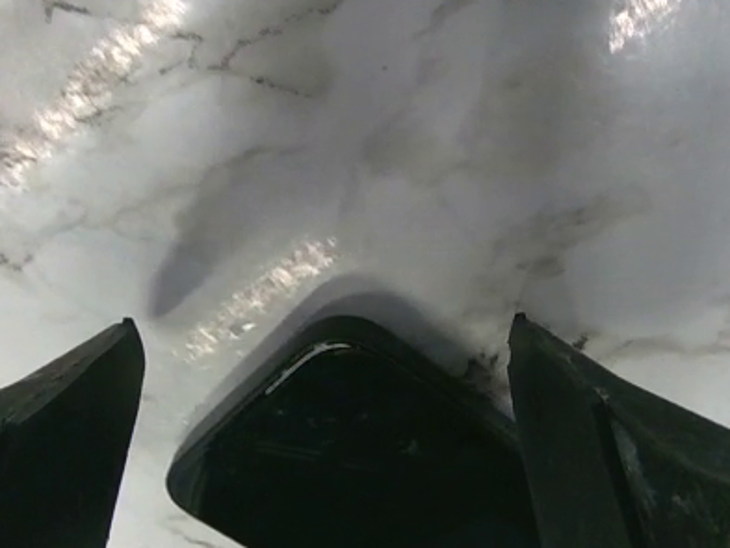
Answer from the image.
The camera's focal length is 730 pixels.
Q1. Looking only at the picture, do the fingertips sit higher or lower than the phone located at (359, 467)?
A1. higher

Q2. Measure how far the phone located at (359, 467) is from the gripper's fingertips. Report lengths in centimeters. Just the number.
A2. 3.5

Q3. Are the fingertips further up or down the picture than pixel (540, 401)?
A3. up

